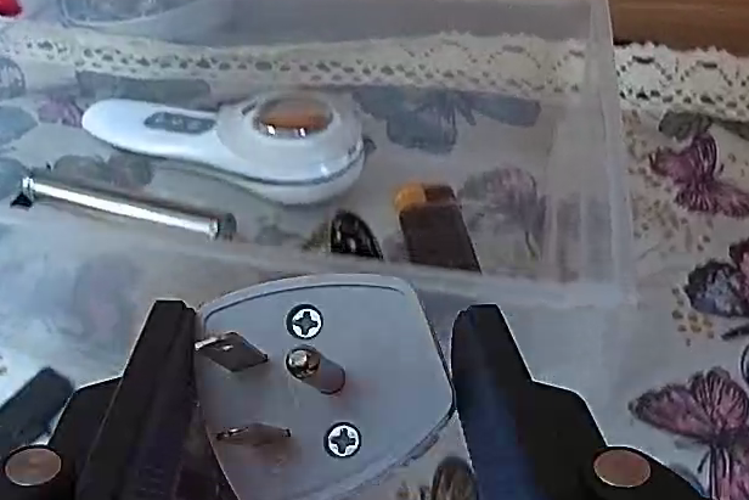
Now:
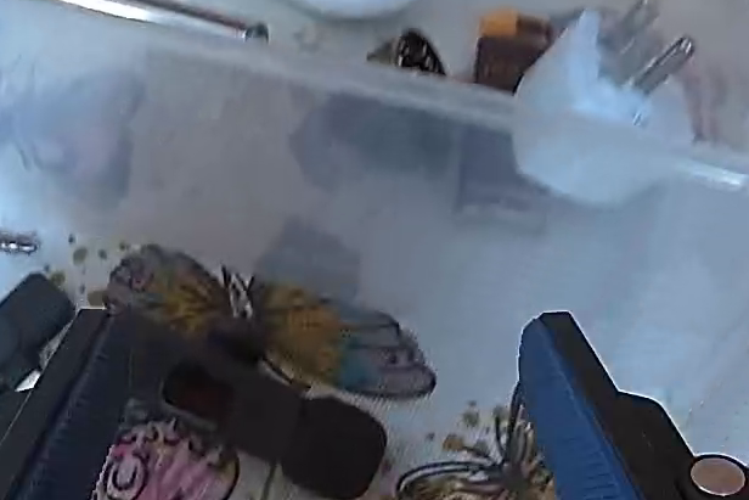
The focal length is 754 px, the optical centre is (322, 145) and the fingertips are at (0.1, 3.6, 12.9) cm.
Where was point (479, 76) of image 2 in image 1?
[405, 240]
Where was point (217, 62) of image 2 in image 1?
[194, 254]
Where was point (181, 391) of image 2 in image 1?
[188, 487]
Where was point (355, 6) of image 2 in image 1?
[302, 195]
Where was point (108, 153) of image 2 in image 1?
[113, 321]
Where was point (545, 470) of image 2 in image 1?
out of view
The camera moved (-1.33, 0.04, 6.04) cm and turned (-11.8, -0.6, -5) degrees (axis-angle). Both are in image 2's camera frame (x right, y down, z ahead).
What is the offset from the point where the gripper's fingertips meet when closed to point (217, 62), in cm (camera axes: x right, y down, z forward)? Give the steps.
Match in image 1: (194, 254)
Lens distortion: too large to triangulate
Estimated depth ≈ 12.4 cm
Right of the camera = (x − centre x) × depth ÷ focal length = (217 − 322) × 12.4 ÷ 754 = -1.7 cm
Down from the camera = (y − centre y) × depth ÷ focal length = (62 − 145) × 12.4 ÷ 754 = -1.4 cm
From the fingertips = (right, down, depth) − fingertips = (-1.7, -1.4, 12.4) − (0.1, 3.6, 12.9) = (-1.8, -5.0, -0.5) cm
If I closed now, would that point be between the fingertips? no
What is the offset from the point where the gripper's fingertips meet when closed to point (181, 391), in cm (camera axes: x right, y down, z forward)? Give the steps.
Match in image 1: (188, 487)
Lens distortion: too large to triangulate
Estimated depth ≈ 14.2 cm
Right of the camera ≈ -2.8 cm
Down from the camera ≈ 4.9 cm
From the fingertips = (right, down, depth) − fingertips = (-2.8, 4.9, 14.2) − (0.1, 3.6, 12.9) = (-2.9, 1.3, 1.3) cm
If I closed now, would that point be between the fingertips? maybe
